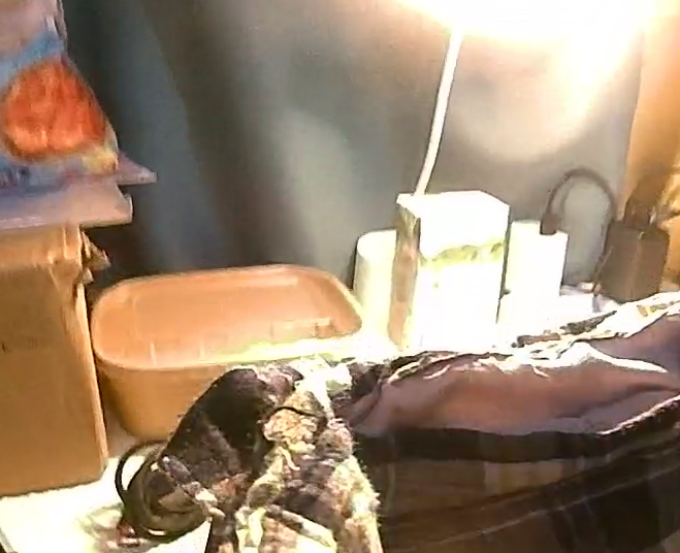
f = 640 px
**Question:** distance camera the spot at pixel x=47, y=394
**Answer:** ~30.0 centimeters.

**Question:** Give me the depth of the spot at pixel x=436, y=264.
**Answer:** ~41.4 centimeters.

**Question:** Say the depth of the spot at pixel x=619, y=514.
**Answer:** ~12.9 centimeters.

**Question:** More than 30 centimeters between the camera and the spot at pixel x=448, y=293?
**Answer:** Yes.

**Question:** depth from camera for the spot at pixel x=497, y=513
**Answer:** ~13.1 centimeters.

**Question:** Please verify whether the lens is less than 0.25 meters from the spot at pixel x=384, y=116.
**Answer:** No.

